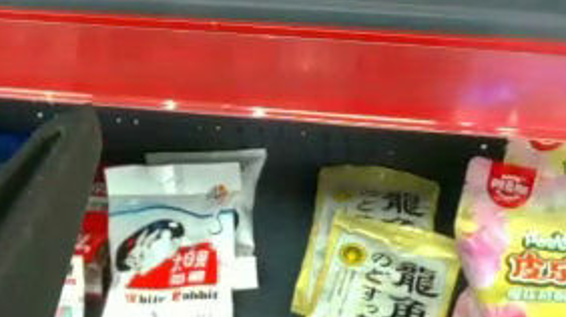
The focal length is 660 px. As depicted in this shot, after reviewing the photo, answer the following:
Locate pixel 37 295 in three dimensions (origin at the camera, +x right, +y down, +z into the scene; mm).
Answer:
(-35, 20, 95)

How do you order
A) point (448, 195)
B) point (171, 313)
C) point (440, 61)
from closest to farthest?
1. point (440, 61)
2. point (171, 313)
3. point (448, 195)

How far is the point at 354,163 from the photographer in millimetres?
773

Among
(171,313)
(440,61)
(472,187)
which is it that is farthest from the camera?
(171,313)

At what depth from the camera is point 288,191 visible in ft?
2.467

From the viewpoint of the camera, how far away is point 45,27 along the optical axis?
0.273 meters

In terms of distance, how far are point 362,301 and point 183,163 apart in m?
0.243

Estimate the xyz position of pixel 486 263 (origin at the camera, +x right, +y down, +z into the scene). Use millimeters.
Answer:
(167, 86, 537)

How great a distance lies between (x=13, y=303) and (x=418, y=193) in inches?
26.50

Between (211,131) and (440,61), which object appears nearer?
(440,61)

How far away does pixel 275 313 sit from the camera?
2.130 feet

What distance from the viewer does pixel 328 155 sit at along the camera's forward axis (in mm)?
775

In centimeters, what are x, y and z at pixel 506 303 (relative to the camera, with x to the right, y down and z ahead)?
(18.7, 12.1, 54.8)

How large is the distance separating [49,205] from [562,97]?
0.704 feet

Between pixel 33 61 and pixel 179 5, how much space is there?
67 mm

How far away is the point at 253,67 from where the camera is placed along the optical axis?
26.6cm

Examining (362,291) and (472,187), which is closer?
(472,187)

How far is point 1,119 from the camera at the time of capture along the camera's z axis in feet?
2.636

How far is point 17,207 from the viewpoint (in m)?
0.095

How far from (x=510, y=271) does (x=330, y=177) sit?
0.875 ft

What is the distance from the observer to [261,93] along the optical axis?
0.269m

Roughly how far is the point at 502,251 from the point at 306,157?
30.4cm

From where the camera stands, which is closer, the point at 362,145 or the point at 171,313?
the point at 171,313
